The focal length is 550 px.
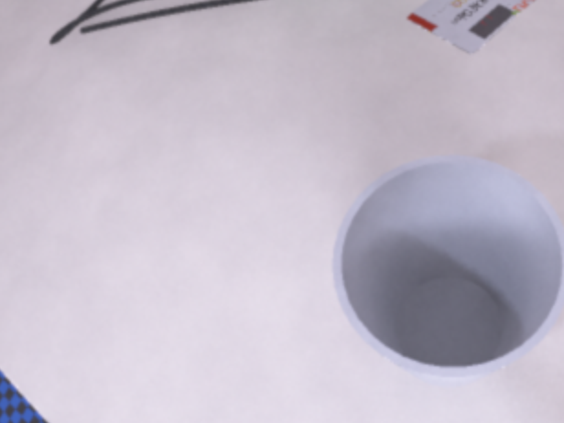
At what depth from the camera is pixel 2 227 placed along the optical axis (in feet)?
1.170

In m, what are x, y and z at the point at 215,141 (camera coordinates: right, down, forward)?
(-0.041, -0.042, 0.334)

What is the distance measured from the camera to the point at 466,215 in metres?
0.210

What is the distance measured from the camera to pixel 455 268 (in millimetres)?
244

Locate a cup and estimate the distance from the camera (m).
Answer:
(451, 268), 0.245 m

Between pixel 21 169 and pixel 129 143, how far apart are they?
0.310 ft

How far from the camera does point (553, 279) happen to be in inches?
6.57

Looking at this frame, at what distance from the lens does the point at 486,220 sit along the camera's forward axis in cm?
20.6

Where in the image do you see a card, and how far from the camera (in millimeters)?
[475, 6], 335 millimeters

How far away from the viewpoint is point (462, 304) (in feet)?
0.800

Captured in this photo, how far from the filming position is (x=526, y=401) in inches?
8.60

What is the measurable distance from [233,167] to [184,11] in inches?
6.28

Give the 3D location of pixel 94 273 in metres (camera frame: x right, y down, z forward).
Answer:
(-0.111, 0.034, 0.314)

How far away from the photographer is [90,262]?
31.9 centimetres
